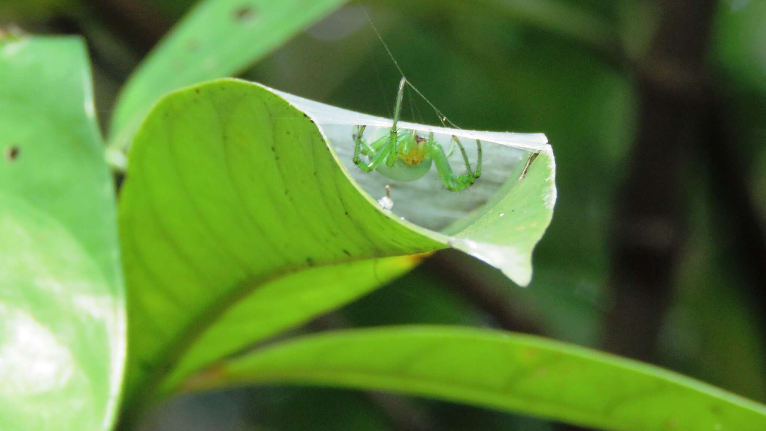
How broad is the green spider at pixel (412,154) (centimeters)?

1.8 cm

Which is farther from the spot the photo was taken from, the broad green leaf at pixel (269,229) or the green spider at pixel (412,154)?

the green spider

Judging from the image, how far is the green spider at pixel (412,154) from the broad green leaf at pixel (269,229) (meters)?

0.029 m

